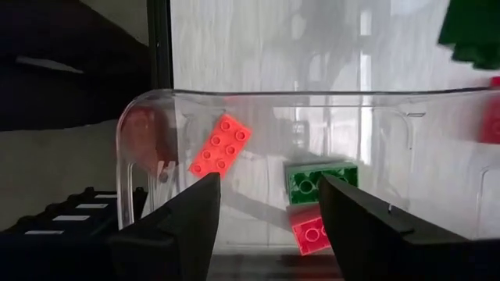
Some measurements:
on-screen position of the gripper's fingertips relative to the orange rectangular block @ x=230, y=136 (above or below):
below
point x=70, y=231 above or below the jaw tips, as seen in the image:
below
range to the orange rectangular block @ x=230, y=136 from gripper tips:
0.13 m
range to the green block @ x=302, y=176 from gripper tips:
0.14 m
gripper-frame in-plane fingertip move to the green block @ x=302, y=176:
0.04 m right and 0.06 m down
